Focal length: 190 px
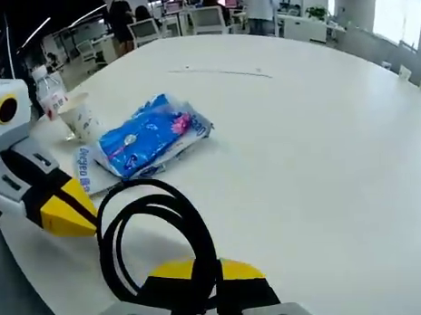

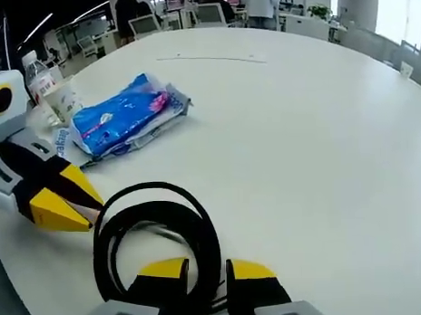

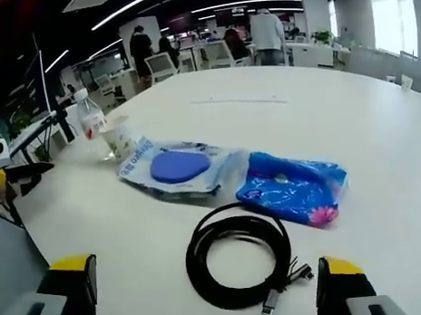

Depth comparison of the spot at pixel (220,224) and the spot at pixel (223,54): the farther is the spot at pixel (223,54).
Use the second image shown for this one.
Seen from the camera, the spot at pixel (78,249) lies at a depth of 13 centimetres.
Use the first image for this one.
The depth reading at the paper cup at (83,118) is 28 centimetres.
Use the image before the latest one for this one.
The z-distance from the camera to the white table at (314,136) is 21 centimetres.
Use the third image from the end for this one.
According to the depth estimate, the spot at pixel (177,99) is 37 centimetres from the camera.
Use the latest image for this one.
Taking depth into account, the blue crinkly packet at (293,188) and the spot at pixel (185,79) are 92 centimetres apart.
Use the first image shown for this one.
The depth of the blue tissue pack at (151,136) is 26 centimetres.
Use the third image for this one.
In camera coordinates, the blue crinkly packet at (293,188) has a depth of 22 centimetres.
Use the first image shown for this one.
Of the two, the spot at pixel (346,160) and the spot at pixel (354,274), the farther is the spot at pixel (346,160).
